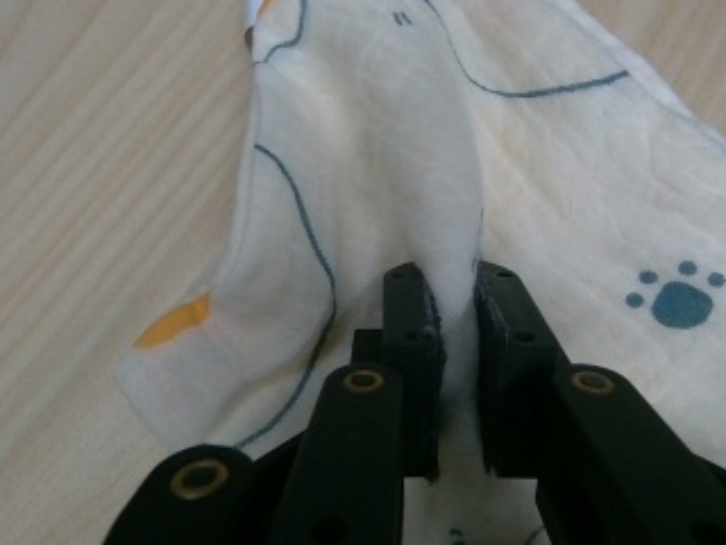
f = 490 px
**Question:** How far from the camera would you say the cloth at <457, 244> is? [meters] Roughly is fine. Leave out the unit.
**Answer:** 0.09

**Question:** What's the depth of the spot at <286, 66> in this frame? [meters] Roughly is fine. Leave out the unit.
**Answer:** 0.11

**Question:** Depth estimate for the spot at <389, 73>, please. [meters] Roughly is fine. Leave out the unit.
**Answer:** 0.10

